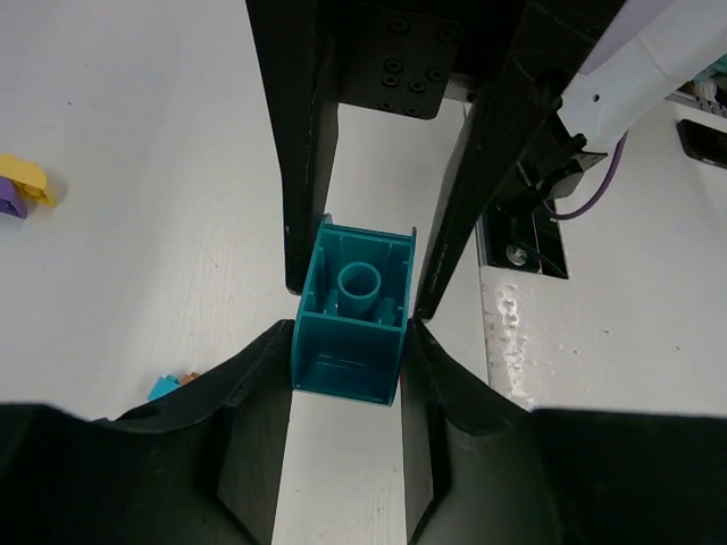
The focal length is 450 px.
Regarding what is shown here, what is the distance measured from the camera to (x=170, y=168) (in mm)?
447

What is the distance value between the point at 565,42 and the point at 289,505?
1.222 feet

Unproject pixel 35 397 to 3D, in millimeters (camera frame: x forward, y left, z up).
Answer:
(339, 250, -92)

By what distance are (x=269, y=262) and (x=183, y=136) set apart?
167mm

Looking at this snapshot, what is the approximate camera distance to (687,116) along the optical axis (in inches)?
30.96

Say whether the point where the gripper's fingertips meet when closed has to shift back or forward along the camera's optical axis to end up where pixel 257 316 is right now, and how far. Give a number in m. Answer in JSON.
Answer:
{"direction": "forward", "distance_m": 0.268}

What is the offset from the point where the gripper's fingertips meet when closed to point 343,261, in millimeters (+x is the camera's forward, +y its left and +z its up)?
(-1, 0, 23)

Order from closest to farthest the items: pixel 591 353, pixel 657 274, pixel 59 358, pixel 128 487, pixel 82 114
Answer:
1. pixel 128 487
2. pixel 59 358
3. pixel 82 114
4. pixel 591 353
5. pixel 657 274

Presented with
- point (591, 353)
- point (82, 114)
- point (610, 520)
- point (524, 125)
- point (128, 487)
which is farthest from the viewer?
point (591, 353)

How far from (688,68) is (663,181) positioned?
15.77 inches

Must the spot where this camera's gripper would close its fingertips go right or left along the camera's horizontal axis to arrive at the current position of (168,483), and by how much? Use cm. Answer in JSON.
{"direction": "left", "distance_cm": 1.8}

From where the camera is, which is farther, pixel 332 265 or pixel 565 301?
pixel 565 301

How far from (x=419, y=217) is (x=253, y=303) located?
219 mm

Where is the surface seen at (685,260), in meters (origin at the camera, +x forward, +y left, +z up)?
(0.637, -0.474, 0.027)

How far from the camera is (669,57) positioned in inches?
14.04

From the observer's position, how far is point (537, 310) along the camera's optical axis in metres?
0.520

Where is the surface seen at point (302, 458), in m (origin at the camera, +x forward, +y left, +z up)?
(0.382, 0.048, -0.154)

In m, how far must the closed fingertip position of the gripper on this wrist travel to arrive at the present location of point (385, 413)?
0.293

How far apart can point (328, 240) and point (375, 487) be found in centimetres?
31.7

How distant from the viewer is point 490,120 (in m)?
0.114

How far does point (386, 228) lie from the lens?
1.639ft

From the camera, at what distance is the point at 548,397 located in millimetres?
479

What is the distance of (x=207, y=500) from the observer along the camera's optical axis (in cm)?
6.6

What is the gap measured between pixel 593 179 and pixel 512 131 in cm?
61.4

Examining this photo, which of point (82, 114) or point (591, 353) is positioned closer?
point (82, 114)

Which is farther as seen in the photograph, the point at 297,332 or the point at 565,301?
the point at 565,301

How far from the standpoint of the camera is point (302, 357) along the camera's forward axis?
0.133 m
